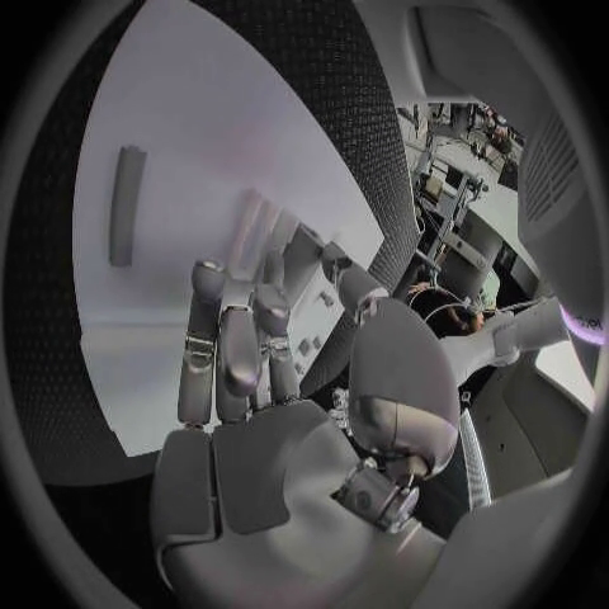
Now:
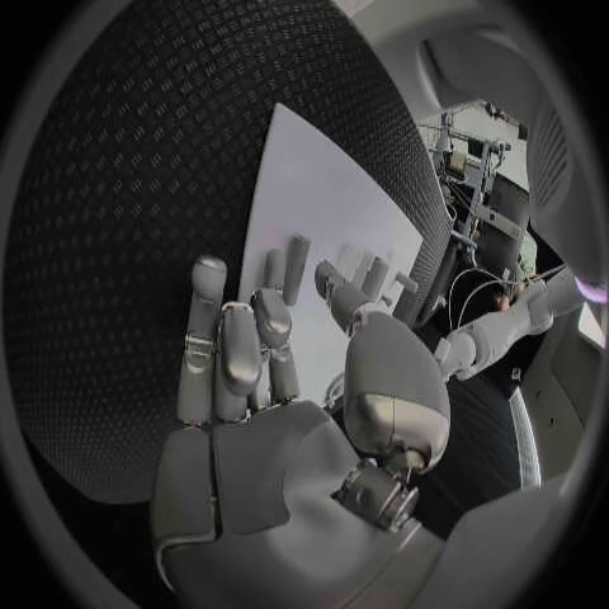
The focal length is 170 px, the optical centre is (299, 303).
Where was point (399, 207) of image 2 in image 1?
[353, 178]
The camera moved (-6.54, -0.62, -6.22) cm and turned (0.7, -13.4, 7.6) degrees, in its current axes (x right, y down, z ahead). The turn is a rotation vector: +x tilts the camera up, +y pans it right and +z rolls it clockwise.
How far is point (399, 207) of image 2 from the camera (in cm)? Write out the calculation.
In image 1: (353, 178)
Lens distortion: too large to triangulate
Depth: about 21.4 cm
